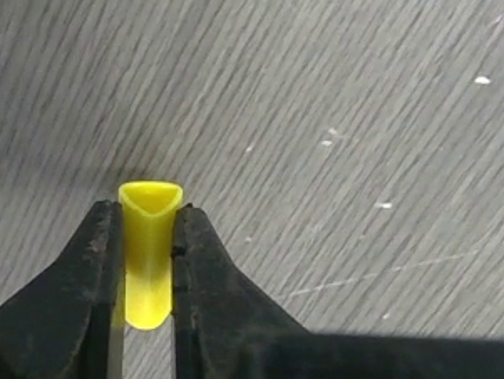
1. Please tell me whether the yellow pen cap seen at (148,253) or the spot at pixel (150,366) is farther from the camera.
the spot at pixel (150,366)
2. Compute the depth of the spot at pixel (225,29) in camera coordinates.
14.2 cm
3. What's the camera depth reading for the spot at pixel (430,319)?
19.1 cm
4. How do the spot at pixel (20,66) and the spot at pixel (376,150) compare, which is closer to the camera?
the spot at pixel (20,66)
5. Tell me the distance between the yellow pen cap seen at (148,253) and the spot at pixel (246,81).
4.1 cm
